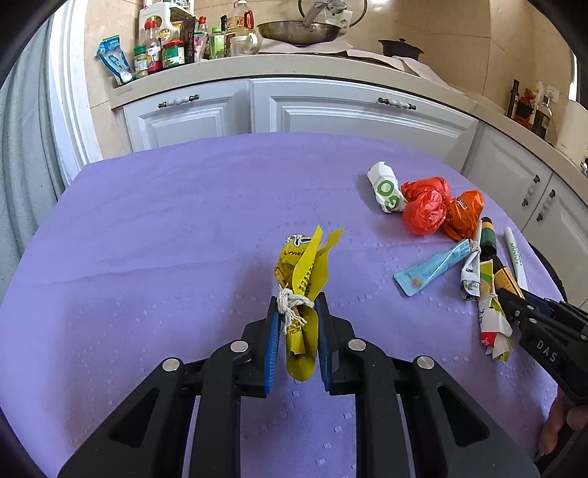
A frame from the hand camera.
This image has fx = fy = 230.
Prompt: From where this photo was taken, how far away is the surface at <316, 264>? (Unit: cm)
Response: 11.9cm.

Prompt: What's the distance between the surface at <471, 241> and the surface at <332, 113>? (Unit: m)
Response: 0.485m or so.

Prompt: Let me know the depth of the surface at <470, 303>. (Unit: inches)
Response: I'd say 5.6in.

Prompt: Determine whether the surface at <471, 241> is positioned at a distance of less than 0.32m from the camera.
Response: yes

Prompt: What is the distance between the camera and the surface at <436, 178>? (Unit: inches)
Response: Approximately 8.1in.

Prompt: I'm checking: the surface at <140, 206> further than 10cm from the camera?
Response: yes

